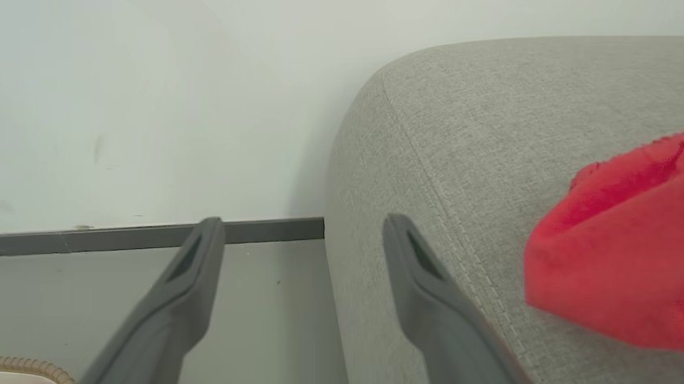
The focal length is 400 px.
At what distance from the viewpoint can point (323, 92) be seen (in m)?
0.46

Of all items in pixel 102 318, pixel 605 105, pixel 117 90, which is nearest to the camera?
pixel 605 105

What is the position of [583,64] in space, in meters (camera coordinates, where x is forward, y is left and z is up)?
(0.309, -0.170, 0.090)

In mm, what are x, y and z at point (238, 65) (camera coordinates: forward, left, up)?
(420, 110, 135)

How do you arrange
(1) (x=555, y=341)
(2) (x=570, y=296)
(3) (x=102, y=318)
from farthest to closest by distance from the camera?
(3) (x=102, y=318) > (1) (x=555, y=341) > (2) (x=570, y=296)

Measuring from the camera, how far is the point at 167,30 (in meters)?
0.38

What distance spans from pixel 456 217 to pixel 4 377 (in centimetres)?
39.1

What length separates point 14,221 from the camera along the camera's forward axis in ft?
1.67

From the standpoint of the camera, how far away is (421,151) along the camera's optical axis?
0.859 ft

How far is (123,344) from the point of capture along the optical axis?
0.210 ft

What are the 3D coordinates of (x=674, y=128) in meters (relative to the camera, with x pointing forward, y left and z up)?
(0.238, -0.179, 0.034)

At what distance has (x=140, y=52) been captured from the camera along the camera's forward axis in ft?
1.28

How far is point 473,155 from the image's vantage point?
0.790 ft

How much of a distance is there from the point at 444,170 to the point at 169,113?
33.7 centimetres

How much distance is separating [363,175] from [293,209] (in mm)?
288

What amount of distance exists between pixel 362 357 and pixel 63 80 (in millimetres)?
409

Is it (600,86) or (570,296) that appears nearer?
(570,296)

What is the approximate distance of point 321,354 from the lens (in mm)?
497

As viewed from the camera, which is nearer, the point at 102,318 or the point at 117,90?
the point at 117,90

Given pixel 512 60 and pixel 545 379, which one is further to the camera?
pixel 512 60

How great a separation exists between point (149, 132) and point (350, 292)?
0.31 m

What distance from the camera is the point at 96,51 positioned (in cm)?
38.1

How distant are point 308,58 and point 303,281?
31.2cm
